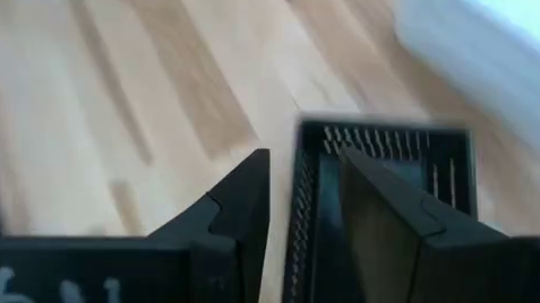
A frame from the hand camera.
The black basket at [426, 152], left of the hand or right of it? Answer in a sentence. From the hand's current position, the black basket at [426, 152] is to the right.
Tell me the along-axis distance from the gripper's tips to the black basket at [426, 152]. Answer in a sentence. In the gripper's forward direction, the gap from the tips to the black basket at [426, 152] measures 4.9 in.
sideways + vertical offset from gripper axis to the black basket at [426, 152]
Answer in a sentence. The sideways and vertical offset from the gripper's axis to the black basket at [426, 152] is 3.8 in to the right and 2.5 in down.
